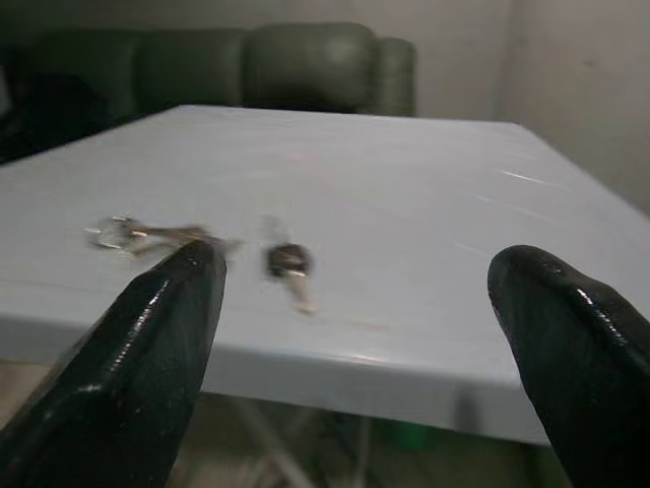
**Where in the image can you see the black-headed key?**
column 288, row 265

